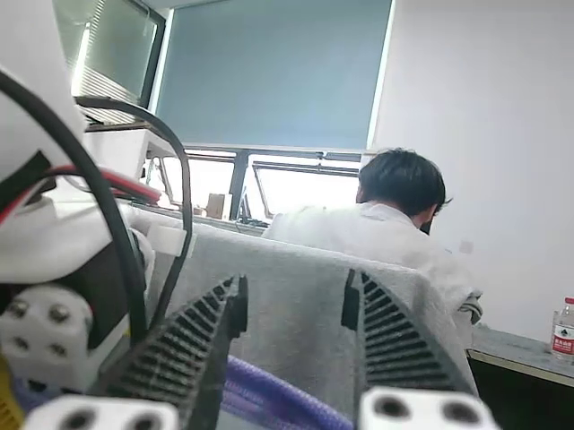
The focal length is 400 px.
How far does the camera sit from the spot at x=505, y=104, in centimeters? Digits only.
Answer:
192.4
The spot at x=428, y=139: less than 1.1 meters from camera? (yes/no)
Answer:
no
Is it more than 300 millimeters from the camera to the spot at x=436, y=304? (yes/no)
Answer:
yes
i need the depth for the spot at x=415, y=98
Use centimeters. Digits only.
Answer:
216.7
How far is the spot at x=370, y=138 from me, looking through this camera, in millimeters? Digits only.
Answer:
2253
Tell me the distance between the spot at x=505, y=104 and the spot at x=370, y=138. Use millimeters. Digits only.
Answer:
669
